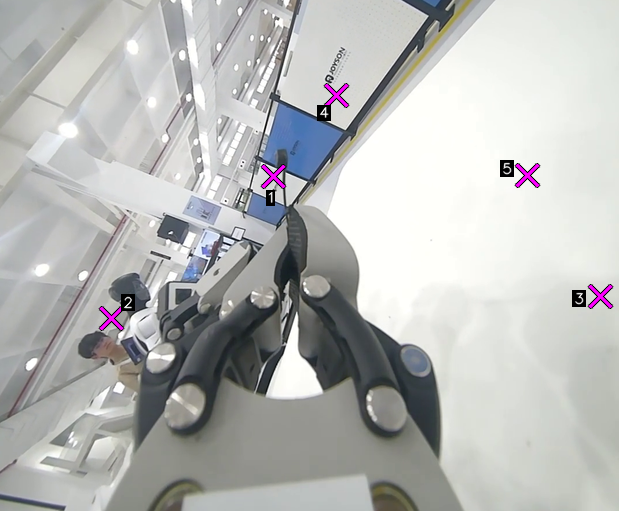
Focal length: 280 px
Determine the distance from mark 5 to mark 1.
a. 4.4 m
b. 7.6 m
a.
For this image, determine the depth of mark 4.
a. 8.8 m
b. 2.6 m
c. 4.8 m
b.
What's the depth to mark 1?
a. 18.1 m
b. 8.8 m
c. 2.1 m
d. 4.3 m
d.
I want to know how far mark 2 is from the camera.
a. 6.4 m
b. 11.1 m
a.
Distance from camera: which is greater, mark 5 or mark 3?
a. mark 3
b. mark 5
b.
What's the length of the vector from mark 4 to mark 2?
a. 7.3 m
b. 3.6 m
a.
